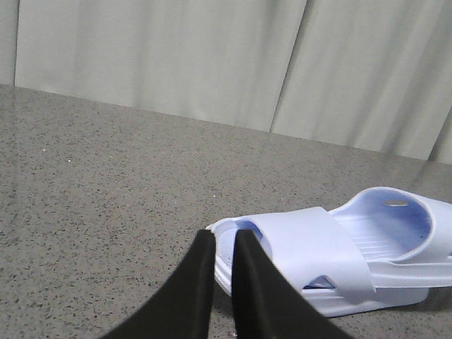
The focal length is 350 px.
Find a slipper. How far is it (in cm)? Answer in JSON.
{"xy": [337, 271], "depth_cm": 26.9}
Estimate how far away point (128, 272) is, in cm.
27.7
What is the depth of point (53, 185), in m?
0.350
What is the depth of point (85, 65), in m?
0.545
